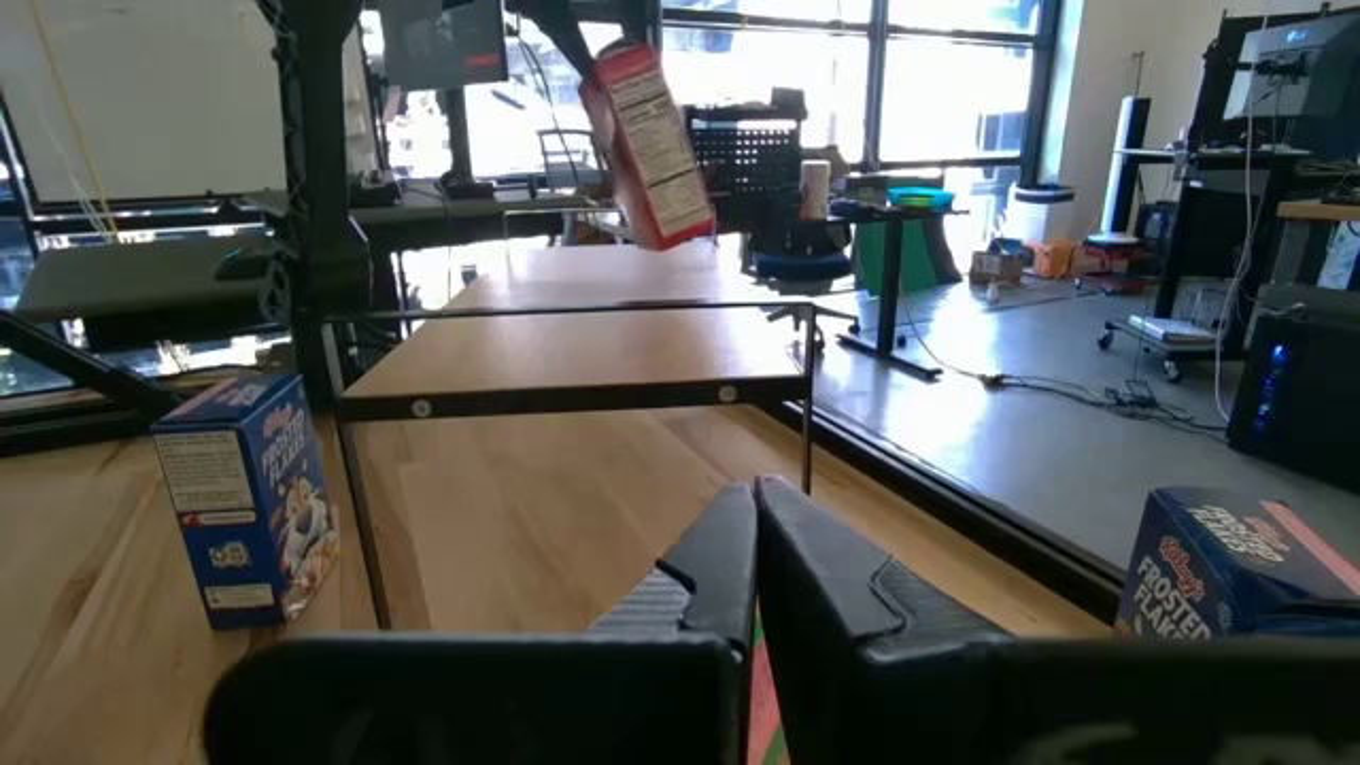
Operator: what is distance of the box seen at x=239, y=449 to the camera
Answer in cm.
Robot: 33.3 cm
Operator: Depth of the black frame rail seen at x=725, y=392 from the viewer in cm?
Robot: 29.2 cm
Operator: What's the overall length of the box seen at x=239, y=449 in cm?
Robot: 13.0 cm
Operator: Report the point-to-point distance between the black frame rail seen at x=725, y=392 and the box seen at x=239, y=449. Answer in cm.
Robot: 24.0 cm
